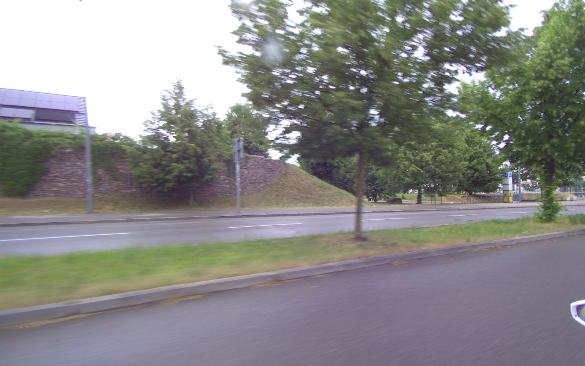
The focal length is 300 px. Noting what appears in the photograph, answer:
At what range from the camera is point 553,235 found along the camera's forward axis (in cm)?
938

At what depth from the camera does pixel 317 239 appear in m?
7.46

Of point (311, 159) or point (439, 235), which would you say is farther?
point (439, 235)

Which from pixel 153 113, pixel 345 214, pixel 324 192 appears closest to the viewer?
pixel 345 214

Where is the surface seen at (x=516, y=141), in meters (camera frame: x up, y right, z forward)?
(1.69, 8.91, 12.07)

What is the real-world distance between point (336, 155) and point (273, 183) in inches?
594

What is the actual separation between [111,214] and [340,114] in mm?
11189

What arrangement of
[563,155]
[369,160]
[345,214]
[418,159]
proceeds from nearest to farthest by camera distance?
1. [369,160]
2. [563,155]
3. [345,214]
4. [418,159]

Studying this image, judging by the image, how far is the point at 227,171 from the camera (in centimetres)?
2037

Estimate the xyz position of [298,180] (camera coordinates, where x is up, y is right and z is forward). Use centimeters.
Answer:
(35, 28, 2350)

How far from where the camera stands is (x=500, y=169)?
123 feet

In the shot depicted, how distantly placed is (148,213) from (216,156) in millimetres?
4969

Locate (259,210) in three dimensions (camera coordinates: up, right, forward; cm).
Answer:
(-126, -183, 1538)

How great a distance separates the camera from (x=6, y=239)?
7.57 m

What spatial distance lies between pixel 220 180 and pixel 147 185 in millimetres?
4456

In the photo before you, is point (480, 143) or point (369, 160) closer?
point (369, 160)

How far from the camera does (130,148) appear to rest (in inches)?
638

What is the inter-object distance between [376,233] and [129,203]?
45.6ft

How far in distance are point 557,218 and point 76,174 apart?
2322 cm

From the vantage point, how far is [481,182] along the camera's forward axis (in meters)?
37.6

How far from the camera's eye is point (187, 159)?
1578 cm

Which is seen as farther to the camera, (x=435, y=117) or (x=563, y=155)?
(x=563, y=155)

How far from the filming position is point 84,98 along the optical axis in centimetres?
1425
